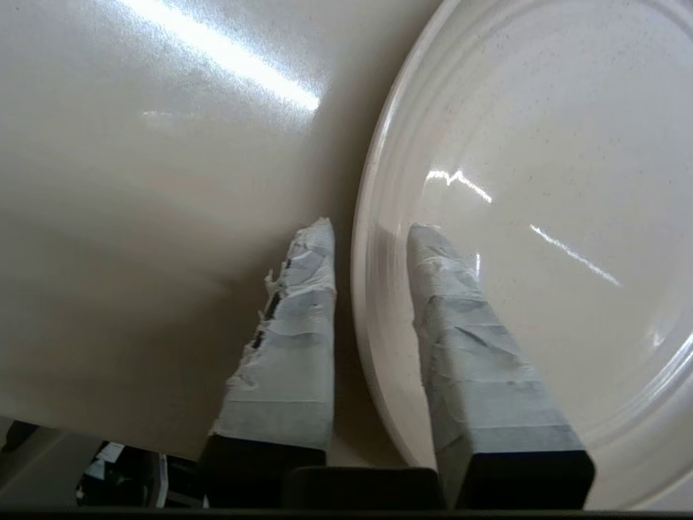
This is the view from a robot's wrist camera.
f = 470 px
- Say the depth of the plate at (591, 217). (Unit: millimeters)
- That's 189 millimetres.
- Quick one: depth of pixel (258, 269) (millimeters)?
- 137 millimetres, roughly.
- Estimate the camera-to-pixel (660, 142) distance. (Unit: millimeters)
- Looks like 193 millimetres.
